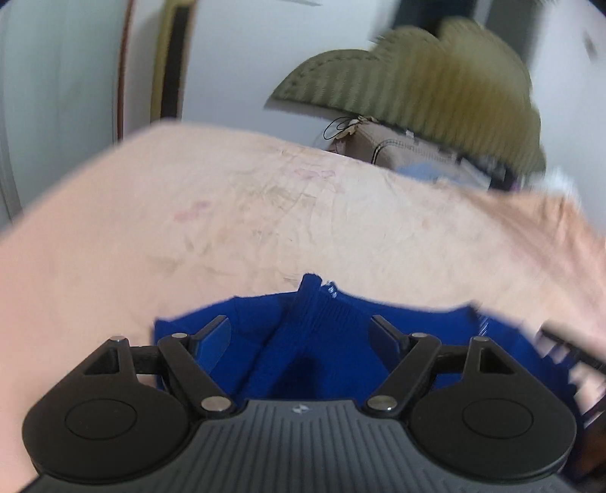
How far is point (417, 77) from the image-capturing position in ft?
3.664

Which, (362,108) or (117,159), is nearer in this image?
(117,159)

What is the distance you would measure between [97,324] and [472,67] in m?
1.748

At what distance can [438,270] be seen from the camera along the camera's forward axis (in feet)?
1.145

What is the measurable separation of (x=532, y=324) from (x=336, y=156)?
0.494m

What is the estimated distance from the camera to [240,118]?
1203 millimetres

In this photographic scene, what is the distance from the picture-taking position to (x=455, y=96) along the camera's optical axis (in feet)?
3.897

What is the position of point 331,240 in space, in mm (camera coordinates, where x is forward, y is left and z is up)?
(338, -36, 15)

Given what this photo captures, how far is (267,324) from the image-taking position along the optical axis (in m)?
0.210

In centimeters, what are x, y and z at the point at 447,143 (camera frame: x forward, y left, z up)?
(137.9, -83.1, 62.2)

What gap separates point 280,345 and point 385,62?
1.352 m

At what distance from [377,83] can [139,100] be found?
3.702ft

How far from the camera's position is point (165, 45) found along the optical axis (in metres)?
0.725

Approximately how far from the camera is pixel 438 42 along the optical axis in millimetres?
990

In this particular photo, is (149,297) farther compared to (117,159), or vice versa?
(117,159)

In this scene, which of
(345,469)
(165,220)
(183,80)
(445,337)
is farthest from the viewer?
(183,80)

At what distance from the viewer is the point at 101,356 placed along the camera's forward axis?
0.073 metres

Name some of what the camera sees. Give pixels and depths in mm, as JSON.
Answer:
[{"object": "peach bedsheet", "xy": [264, 212], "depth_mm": 346}]
